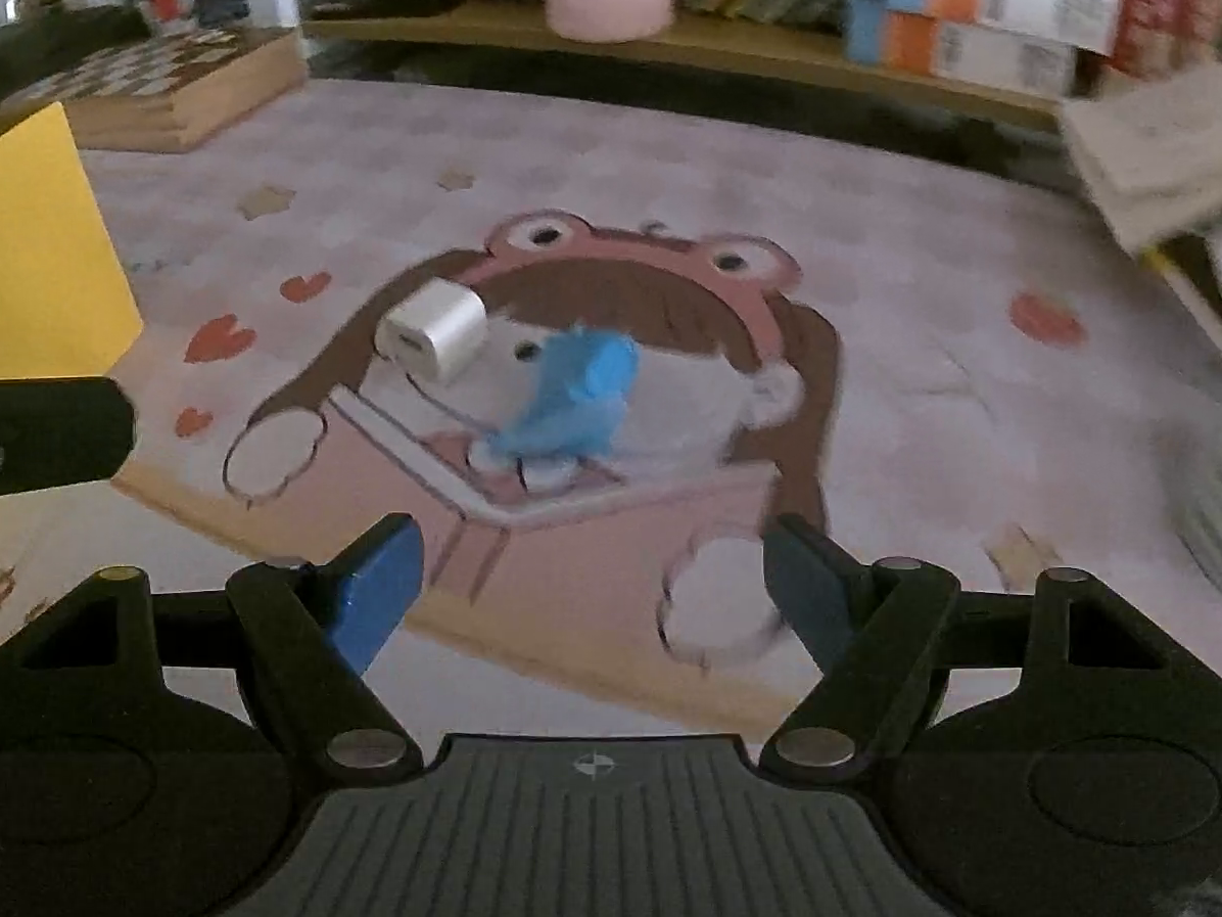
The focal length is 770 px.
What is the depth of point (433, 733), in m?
0.177
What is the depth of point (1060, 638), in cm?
6.5
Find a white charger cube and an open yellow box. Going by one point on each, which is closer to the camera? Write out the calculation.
White charger cube: pixel (436, 327), depth ≈ 27.0 cm
Open yellow box: pixel (5, 238), depth ≈ 22.9 cm
Compare the depths: 22.9 < 27.0
Closer to the camera: open yellow box
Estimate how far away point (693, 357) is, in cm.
28.9
